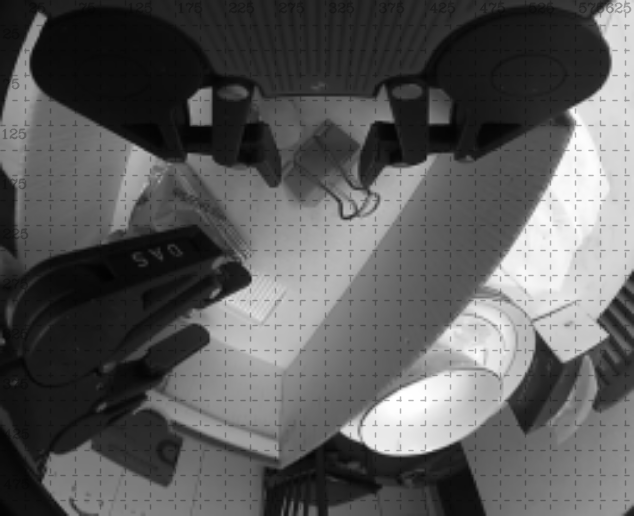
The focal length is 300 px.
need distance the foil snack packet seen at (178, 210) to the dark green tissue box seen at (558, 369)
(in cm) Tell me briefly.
roughly 36.6 cm
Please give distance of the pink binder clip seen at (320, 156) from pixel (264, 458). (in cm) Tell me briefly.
21.5 cm or so.
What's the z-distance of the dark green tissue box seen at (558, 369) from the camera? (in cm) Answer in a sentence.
The camera is 20.8 cm from the dark green tissue box seen at (558, 369).
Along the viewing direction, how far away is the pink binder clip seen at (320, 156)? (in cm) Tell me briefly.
About 17.7 cm.
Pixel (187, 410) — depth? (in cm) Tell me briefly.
Maybe 17.7 cm.
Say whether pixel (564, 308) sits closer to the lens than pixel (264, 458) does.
no
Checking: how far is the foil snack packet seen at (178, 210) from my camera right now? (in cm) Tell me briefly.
About 18.2 cm from the camera.
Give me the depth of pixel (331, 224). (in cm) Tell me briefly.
Somewhere near 21.3 cm.
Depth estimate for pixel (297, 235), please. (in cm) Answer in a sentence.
I'd say 21.6 cm.
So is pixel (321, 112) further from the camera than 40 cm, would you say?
no
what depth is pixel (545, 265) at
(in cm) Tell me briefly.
23.3 cm from the camera.
